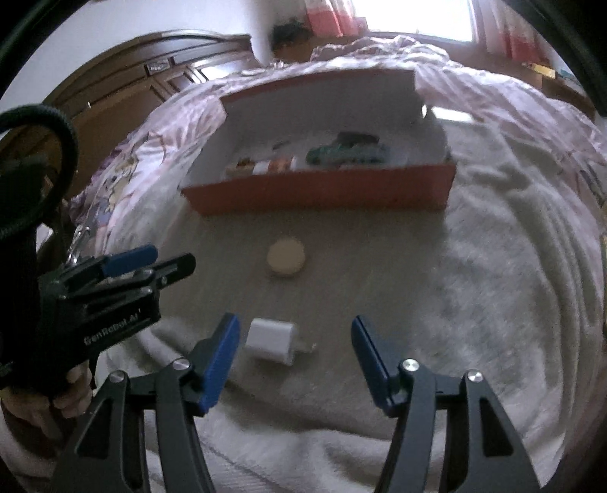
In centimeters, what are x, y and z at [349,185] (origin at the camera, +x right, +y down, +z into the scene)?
(4.6, -6.1, 18.1)

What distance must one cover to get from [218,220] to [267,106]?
7.19 inches

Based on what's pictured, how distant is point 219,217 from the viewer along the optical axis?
0.254m

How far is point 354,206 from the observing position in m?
0.203

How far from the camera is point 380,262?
0.172 m

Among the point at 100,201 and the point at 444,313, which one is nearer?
the point at 444,313

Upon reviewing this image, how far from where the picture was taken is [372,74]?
8.06 inches

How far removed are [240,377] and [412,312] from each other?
133mm

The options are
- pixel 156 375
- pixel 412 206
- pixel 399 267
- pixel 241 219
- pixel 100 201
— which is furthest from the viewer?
pixel 100 201

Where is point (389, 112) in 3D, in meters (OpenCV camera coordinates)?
(0.128, -0.197, 0.247)

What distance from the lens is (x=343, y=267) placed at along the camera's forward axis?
0.180 meters

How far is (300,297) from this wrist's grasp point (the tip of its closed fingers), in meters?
0.048

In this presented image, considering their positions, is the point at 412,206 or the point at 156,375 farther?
the point at 412,206

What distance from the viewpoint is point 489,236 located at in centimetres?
15.0

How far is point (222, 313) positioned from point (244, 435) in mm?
102

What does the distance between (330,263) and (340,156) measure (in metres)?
0.108

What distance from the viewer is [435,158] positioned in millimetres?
200

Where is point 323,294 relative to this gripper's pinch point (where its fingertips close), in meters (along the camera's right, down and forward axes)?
(0.022, -0.010, 0.044)

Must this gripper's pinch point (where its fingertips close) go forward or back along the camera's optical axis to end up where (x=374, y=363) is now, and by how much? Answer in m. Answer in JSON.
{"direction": "back", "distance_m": 0.051}

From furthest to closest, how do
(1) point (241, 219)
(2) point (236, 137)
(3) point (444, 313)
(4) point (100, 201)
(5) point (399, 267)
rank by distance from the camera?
(4) point (100, 201) → (2) point (236, 137) → (1) point (241, 219) → (5) point (399, 267) → (3) point (444, 313)

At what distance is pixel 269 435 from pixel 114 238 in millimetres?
367

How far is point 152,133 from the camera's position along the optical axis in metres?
0.470

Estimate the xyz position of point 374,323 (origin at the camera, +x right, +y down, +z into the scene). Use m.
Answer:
(0.056, 0.045, 0.150)

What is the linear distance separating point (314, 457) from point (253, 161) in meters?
0.326

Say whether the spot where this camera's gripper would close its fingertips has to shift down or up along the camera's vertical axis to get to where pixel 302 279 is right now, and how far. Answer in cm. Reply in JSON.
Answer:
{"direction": "up", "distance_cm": 2.1}

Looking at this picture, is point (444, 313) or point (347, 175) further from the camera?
point (347, 175)

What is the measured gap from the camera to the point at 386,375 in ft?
0.228
